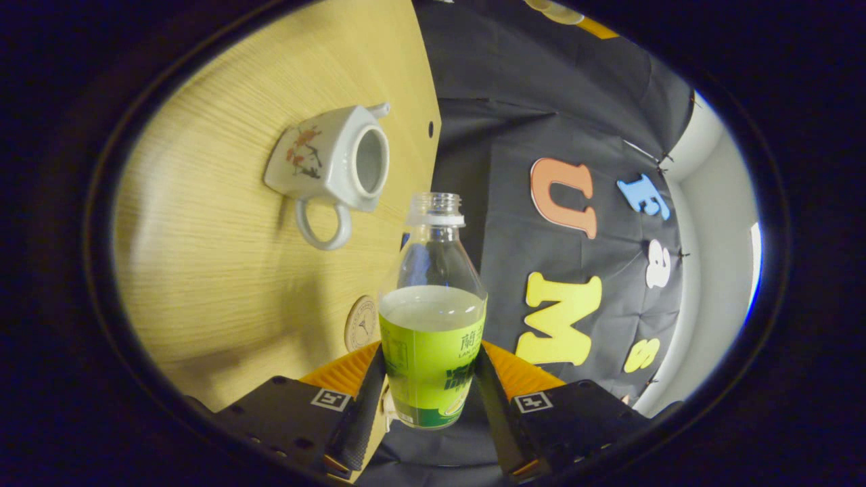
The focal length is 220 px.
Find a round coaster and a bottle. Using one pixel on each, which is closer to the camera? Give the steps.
Round coaster: pixel (362, 322), depth ≈ 28.1 cm
Bottle: pixel (431, 293), depth ≈ 9.8 cm
Comparison: 9.8 < 28.1
Closer to the camera: bottle
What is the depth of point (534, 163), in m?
0.702
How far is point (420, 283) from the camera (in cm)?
10.0
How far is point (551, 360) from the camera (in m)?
0.570
